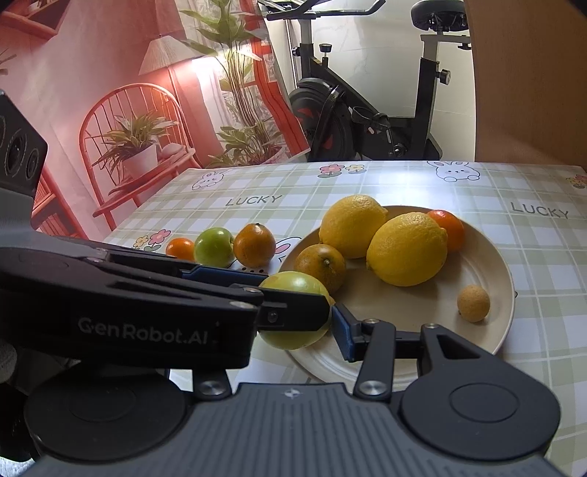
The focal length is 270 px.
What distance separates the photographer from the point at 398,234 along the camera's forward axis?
0.618 ft

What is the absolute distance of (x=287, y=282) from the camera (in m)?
0.132

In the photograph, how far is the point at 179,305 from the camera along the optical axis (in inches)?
2.58

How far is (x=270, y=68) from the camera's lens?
1.053 metres

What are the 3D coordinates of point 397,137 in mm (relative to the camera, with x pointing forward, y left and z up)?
(944, -406, 406)

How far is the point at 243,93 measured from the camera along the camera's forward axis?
1.040 metres

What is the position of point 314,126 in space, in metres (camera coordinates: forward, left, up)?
(1.231, -0.107, 0.557)

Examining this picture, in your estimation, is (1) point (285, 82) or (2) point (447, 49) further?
(1) point (285, 82)

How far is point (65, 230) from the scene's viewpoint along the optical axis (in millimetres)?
699

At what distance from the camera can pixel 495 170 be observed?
322mm

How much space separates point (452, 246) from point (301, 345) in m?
0.159

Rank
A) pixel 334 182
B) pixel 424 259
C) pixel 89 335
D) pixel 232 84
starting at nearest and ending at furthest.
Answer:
pixel 89 335 < pixel 424 259 < pixel 334 182 < pixel 232 84

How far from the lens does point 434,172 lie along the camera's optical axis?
35.4 centimetres

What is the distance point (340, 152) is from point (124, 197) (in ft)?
3.073

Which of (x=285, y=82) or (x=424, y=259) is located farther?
(x=285, y=82)

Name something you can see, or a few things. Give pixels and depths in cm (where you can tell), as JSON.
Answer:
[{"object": "beige plate", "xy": [404, 312], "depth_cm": 19.3}, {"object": "red printed backdrop", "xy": [110, 110], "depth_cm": 68.1}, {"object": "green fruit", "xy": [294, 284]}]

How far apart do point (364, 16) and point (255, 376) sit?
1.414 m

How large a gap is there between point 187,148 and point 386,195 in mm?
868
